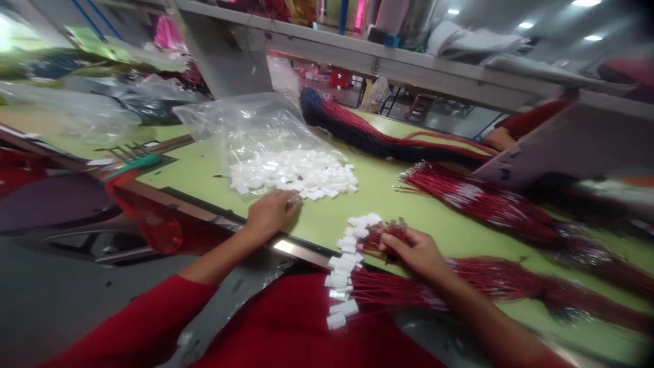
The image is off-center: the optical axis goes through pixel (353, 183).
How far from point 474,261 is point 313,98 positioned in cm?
106.3

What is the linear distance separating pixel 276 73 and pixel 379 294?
3.207 ft

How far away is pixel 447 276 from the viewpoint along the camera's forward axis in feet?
0.77

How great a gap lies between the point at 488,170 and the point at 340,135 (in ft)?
1.78

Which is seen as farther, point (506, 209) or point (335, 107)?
point (335, 107)

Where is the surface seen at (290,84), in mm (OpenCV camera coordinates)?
(-273, -570, 703)

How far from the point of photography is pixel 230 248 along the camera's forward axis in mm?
257

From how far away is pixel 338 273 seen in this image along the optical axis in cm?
26.9

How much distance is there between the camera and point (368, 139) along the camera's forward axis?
639mm

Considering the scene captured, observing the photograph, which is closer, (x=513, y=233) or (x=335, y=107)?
(x=513, y=233)

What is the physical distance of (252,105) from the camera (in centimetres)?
41.3

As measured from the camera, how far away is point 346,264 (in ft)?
0.90

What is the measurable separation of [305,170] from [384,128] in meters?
0.55

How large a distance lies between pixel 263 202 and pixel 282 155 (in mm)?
218

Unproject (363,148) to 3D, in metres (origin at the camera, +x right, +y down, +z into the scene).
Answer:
(0.036, -0.179, 0.612)

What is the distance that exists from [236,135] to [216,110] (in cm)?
7.3

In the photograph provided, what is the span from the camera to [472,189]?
0.46 meters

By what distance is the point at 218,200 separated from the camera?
382mm

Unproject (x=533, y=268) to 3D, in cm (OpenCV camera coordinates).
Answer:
(41.6, 25.9, 37.7)

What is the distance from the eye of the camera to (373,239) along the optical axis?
1.124ft
